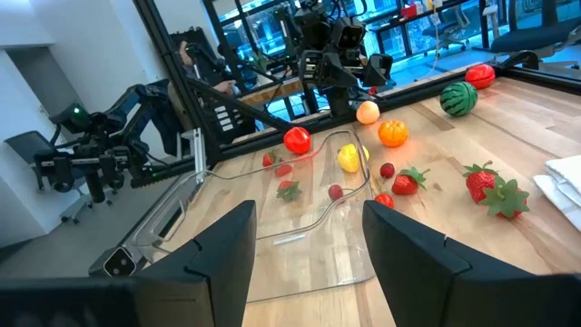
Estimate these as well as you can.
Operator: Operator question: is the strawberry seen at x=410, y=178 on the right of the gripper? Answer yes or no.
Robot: Yes.
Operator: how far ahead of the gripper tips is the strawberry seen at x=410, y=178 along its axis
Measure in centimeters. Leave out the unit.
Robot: 26.0
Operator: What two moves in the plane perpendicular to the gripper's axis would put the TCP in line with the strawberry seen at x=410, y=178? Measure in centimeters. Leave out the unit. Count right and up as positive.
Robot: [15.1, -10.0]
